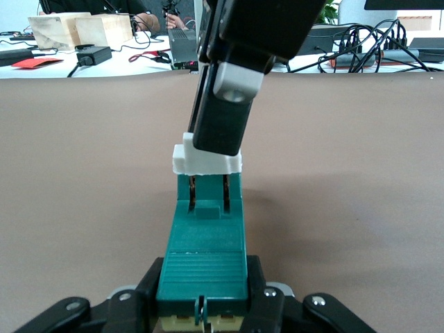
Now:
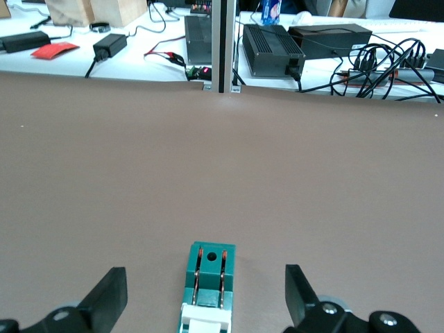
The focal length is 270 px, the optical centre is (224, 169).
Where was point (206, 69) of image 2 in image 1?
[192, 62]
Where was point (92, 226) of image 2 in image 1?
[63, 178]
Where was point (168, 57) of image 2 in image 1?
[153, 57]
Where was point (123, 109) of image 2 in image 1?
[106, 93]
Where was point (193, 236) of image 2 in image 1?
hidden
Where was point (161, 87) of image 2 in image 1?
[146, 77]
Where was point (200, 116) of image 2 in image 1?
[188, 93]
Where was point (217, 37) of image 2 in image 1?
[200, 14]
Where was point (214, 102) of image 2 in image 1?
hidden
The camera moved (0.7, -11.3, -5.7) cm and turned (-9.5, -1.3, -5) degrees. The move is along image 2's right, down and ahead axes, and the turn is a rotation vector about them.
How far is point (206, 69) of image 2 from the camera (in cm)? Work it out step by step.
Match in image 1: (192, 62)
Lens distortion: small
With the camera's turn undone = (192, 62) rotated by (9.5, 1.3, 5) degrees = (208, 4)
Parallax in y = 4 - 69 = -65 px
Pixels from centre = 4 - 169 = -165 px
Depth = (focal length · move down - pixels from centre · move ahead) / parallax = (270 · (-11.3) - (-165) · (-5.7)) / (-65) = (-3051 - 940.5) / (-65) = -3991.5 / (-65) = 61.4 cm
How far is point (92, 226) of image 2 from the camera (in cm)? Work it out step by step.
Match in image 1: (63, 178)
Lens distortion: small
With the camera's turn undone = (63, 178) rotated by (9.5, 1.3, 5) degrees = (71, 119)
Parallax in y = 119 - 226 = -107 px
Pixels from centre = 119 - 169 = -50 px
Depth = (focal length · move down - pixels from centre · move ahead) / parallax = (270 · (-11.3) - (-50) · (-5.7)) / (-107) = (-3051 - 285) / (-107) = -3336 / (-107) = 31.2 cm
